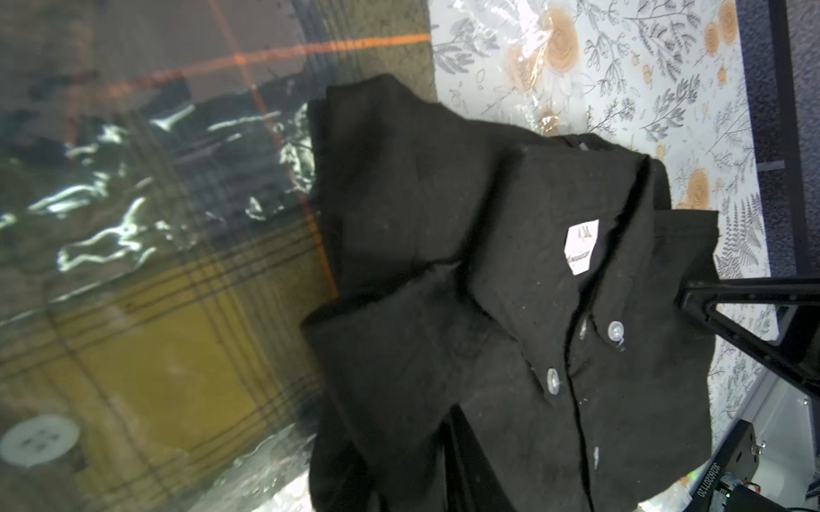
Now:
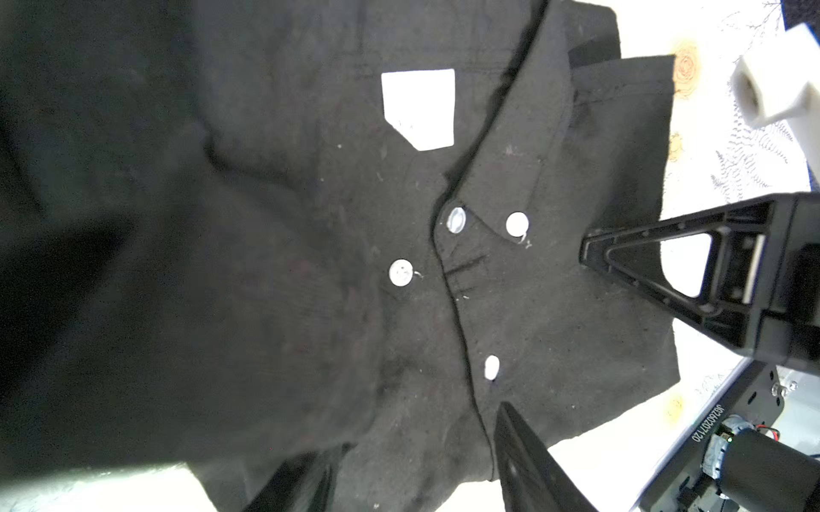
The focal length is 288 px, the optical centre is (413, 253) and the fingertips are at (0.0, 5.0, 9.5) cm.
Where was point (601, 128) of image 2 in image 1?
[673, 257]
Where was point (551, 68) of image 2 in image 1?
[645, 215]
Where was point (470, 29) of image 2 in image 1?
[610, 193]
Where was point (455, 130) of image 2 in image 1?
[591, 259]
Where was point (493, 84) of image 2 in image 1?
[611, 225]
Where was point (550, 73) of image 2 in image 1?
[644, 218]
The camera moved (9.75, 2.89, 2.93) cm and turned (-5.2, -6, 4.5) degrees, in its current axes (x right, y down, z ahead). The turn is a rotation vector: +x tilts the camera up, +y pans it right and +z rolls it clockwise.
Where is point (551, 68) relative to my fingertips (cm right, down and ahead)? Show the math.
In image 1: (645, 215)
Lens distortion: small
Without the rotation = (645, 215) rotated by (5.2, 6, -4.5) degrees = (700, 161)
Parallax in x = 700 - 551 = 149 px
Pixels from centre = 700 - 413 = 287 px
Depth = (focal length * move right - pixels from centre * move ahead) / parallax = (288 * 9.75 - 287 * 2.93) / 149 = (2808 - 840.91) / 149 = 1967.09 / 149 = 13.2 cm
Right of the camera: about 6.3 cm
Down from the camera: about -8.0 cm
Offset = (right, down, depth) - fingertips = (6.3, -8.0, 13.2) - (0.0, 5.0, 9.5) = (6.3, -13.0, 3.7) cm
Is that point where the fingertips would close? no
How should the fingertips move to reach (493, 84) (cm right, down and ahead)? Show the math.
In image 1: (611, 225)
Lens distortion: small
Without the rotation = (611, 225) rotated by (5.2, 6, -4.5) degrees = (659, 176)
Parallax in x = 659 - 493 = 166 px
Pixels from centre = 659 - 413 = 246 px
Depth = (focal length * move right - pixels from centre * move ahead) / parallax = (288 * 9.75 - 246 * 2.93) / 166 = (2808 - 720.78) / 166 = 2087.22 / 166 = 12.6 cm
Right of the camera: about 3.5 cm
Down from the camera: about -7.0 cm
Offset = (right, down, depth) - fingertips = (3.5, -7.0, 12.6) - (0.0, 5.0, 9.5) = (3.5, -12.0, 3.1) cm
Is that point where the fingertips would close? no
